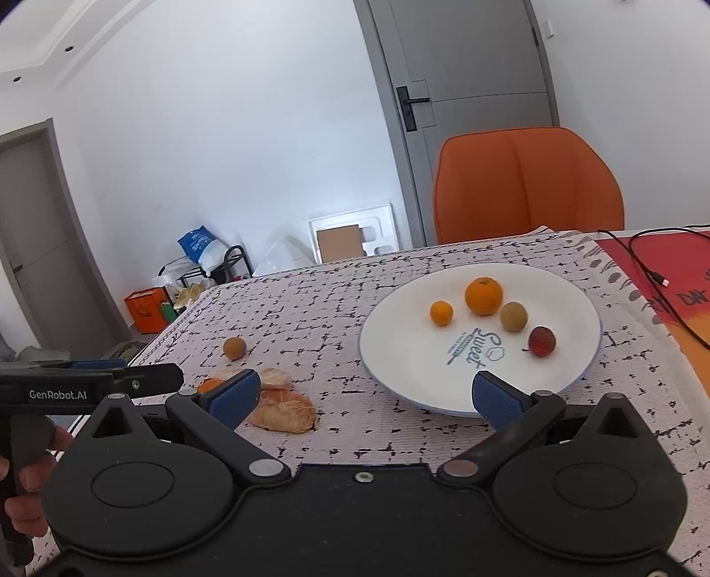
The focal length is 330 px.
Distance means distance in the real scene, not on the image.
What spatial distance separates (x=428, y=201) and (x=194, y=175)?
1418 mm

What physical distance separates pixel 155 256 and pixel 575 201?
251.1 centimetres

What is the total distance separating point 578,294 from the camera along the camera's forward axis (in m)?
0.25

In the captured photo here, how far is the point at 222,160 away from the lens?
5.606 ft

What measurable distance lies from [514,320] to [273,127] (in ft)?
5.64

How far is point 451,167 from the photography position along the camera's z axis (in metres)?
0.67

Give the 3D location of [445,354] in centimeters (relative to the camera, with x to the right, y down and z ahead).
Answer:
(7.1, 5.4, 28.2)

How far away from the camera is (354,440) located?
0.23 metres

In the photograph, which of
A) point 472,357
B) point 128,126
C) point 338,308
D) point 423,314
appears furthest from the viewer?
point 128,126

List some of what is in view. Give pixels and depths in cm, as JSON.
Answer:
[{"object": "loose brown fruit", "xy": [234, 347], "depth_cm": 35.1}]

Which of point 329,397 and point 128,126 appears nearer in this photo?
point 329,397

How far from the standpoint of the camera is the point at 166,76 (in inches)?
57.44

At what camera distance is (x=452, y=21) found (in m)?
1.17

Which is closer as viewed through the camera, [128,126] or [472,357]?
[472,357]

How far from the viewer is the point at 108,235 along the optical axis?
6.850 feet

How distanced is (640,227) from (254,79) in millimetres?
1921

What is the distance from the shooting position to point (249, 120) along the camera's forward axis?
1580 millimetres

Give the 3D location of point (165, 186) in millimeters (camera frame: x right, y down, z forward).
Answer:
(-1319, -710, 1830)
